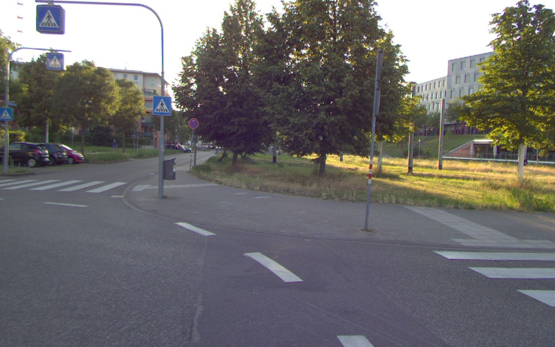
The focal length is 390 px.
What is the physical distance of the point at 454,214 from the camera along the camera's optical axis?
981cm

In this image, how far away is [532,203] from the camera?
1180cm

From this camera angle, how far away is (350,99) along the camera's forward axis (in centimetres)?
1545

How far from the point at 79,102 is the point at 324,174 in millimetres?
22329

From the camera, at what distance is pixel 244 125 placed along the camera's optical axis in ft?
75.8

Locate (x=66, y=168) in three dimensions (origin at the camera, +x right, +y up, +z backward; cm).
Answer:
(-1239, 30, -2242)

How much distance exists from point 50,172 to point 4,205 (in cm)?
1090

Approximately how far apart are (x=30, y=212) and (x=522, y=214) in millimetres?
11627

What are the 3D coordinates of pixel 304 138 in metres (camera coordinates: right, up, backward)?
(1.04, 1.32, -15.57)

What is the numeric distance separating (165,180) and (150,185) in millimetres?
1982

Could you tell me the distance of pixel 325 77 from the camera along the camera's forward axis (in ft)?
49.3

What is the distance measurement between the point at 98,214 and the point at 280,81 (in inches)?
378

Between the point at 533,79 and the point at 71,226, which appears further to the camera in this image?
the point at 533,79

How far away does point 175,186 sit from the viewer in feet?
48.0

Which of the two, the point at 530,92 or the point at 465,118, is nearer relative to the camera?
the point at 530,92

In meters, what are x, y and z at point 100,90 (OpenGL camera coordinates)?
(-14.46, 6.52, -31.29)

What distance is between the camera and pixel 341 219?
8.90m

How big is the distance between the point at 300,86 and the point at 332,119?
2.26 m

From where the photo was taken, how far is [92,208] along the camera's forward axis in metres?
9.15

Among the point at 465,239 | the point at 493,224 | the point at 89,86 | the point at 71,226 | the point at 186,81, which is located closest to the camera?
the point at 71,226

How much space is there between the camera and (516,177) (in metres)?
18.8

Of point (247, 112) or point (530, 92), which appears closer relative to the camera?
point (530, 92)

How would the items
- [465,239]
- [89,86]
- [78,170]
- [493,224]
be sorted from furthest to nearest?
[89,86] > [78,170] > [493,224] > [465,239]
